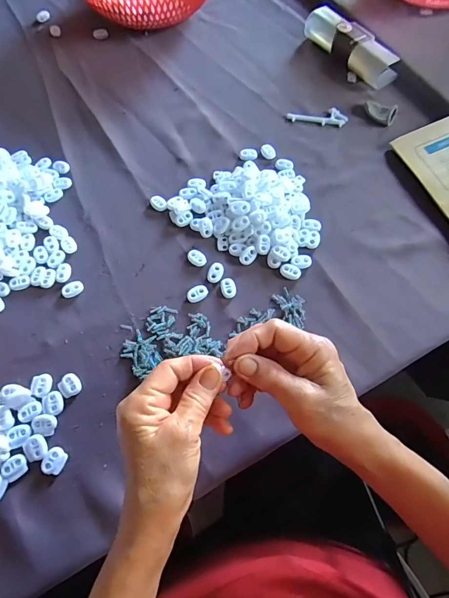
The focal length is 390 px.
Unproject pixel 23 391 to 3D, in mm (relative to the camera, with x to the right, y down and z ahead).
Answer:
(-193, 88, 371)

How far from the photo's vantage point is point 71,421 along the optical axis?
363mm

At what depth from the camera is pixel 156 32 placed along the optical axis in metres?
0.627

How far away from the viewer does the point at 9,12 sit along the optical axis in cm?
65.8

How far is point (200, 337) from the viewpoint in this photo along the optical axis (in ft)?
1.290

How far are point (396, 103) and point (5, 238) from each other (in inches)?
20.87

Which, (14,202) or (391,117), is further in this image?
(391,117)

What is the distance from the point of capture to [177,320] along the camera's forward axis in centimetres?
40.3

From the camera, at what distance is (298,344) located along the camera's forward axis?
0.280m

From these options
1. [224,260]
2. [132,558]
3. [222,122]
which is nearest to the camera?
[132,558]

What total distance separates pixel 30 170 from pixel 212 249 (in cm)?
25.5

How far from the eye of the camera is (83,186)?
48.6 centimetres

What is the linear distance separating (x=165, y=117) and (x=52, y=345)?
0.345 meters

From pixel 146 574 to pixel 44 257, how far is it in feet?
1.093

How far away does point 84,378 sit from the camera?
1.248 ft

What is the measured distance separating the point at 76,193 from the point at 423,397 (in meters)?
0.798

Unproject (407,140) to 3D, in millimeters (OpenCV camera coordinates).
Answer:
(231, -201, 490)

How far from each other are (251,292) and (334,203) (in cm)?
15.8

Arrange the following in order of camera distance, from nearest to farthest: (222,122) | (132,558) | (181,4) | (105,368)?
(132,558) < (105,368) < (222,122) < (181,4)

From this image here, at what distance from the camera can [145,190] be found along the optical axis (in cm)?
47.9

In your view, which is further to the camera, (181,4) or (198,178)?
(181,4)

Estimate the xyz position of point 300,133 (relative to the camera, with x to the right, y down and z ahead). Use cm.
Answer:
(10.2, -22.1, 52.0)

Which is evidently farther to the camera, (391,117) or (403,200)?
(391,117)
